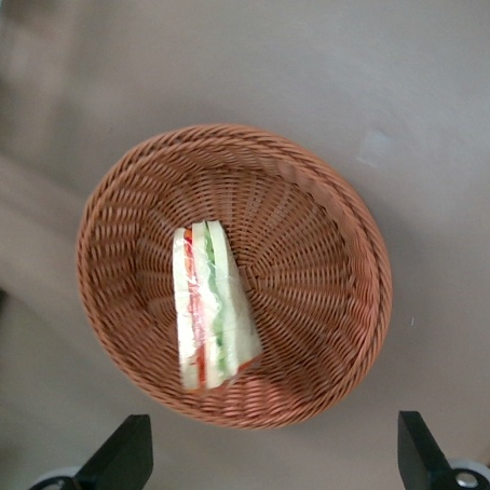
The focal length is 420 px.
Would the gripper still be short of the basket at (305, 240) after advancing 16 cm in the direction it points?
Yes

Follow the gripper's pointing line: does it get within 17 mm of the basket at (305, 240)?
No

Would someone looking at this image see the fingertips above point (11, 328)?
No

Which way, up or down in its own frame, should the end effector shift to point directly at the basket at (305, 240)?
Up

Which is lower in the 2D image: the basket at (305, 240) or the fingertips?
The fingertips

